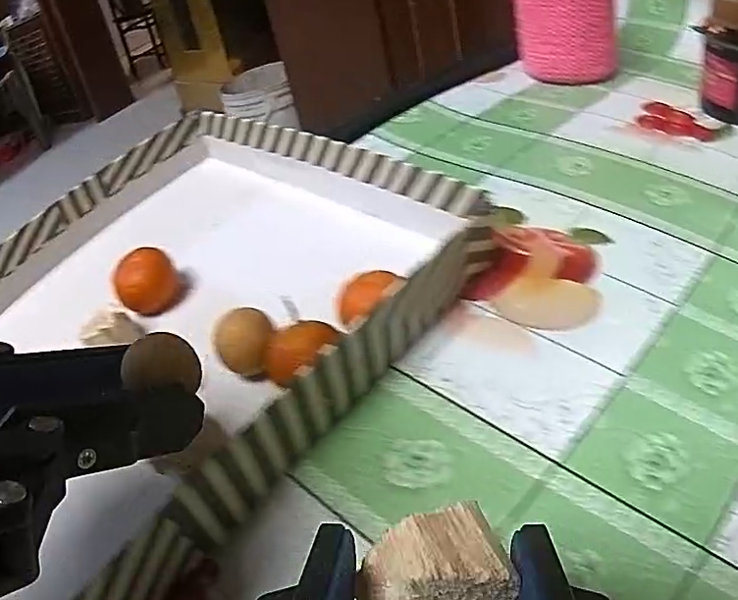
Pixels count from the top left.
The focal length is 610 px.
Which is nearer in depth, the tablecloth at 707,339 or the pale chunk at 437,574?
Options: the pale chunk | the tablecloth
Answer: the pale chunk
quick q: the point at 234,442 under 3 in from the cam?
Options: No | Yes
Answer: No
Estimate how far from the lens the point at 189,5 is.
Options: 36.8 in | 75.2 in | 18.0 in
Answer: 75.2 in
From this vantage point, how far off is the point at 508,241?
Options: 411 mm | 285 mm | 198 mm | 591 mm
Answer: 285 mm
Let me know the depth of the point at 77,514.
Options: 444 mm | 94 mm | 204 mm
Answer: 204 mm
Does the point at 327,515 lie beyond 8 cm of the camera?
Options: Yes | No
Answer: Yes
